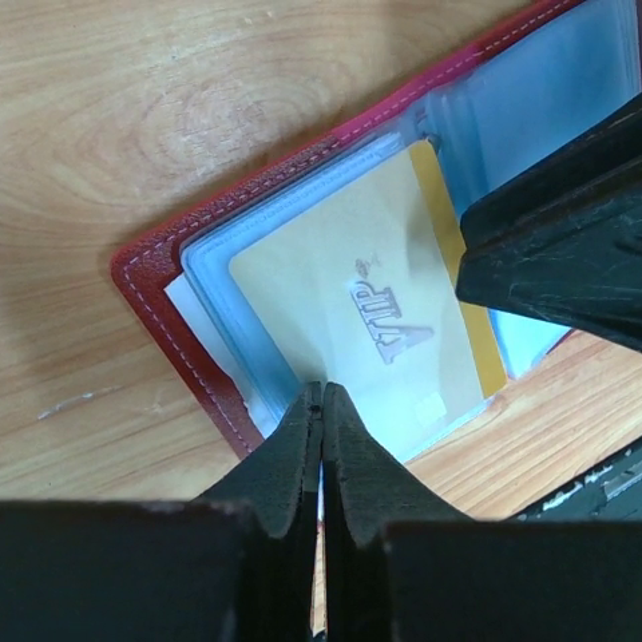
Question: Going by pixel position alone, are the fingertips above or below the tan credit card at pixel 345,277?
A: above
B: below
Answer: B: below

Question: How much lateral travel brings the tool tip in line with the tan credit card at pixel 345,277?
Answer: right: 0.6 cm

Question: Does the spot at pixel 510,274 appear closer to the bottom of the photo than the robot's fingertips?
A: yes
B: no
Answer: B: no

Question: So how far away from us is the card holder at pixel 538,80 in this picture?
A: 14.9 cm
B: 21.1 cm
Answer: A: 14.9 cm

